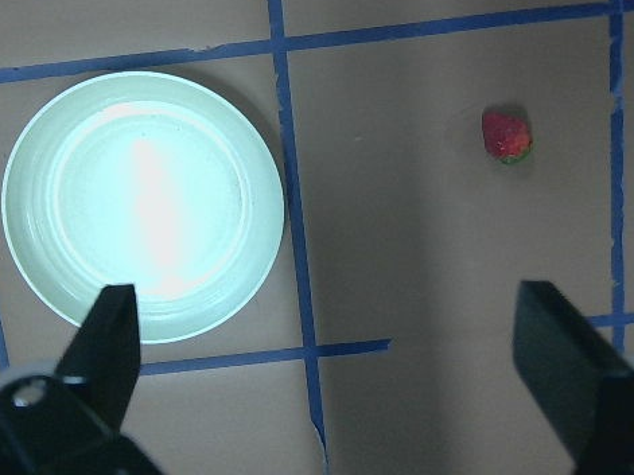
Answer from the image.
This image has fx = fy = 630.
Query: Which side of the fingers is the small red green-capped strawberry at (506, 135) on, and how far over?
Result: 13.7 cm to the right
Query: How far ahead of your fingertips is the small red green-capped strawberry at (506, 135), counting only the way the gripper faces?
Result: 27.9 cm
